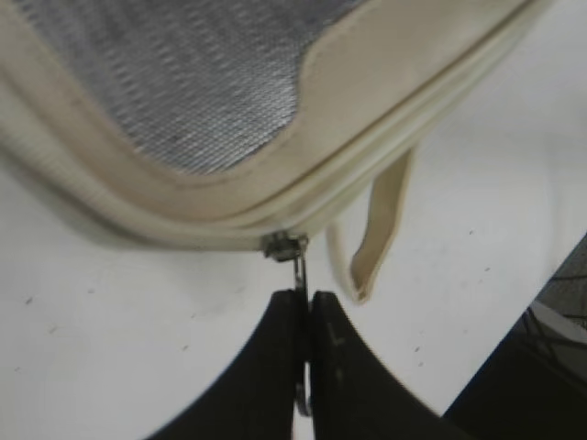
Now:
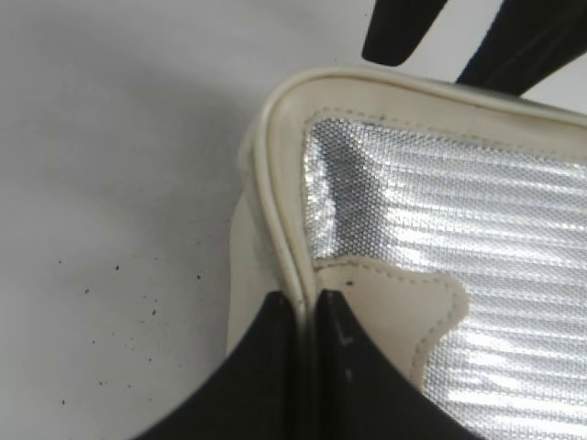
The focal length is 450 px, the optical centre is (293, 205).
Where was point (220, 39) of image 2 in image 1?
out of view
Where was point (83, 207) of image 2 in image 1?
out of view
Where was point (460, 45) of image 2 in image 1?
out of view
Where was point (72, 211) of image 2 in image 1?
out of view
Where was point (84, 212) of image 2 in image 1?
out of view
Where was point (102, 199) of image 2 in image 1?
out of view
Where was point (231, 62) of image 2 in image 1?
out of view
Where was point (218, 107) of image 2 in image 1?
out of view
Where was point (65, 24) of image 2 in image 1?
out of view
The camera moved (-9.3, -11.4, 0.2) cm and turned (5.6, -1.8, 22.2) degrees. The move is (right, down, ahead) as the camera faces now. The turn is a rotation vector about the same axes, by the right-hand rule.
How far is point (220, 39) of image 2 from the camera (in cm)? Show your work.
Match in image 1: out of view, so can't triangulate
Depth by eye ≈ 27.2 cm
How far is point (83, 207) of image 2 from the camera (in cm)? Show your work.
Match in image 1: out of view, so can't triangulate
Depth by eye ≈ 24.5 cm
